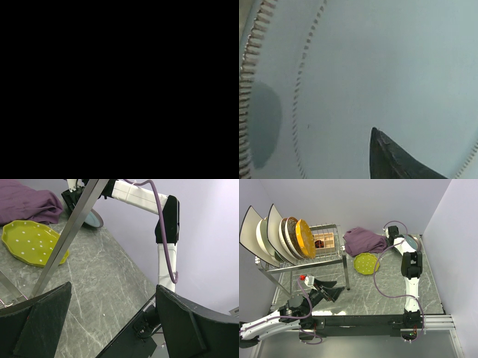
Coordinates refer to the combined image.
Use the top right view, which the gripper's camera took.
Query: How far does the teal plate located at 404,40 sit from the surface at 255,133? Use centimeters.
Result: 10 cm
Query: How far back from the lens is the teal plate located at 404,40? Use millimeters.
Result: 188 mm
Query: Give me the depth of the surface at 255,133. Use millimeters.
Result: 120 mm
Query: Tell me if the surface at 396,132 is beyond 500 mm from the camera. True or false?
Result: false
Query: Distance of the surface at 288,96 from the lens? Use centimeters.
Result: 13 cm
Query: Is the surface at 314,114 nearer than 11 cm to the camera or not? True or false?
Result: false
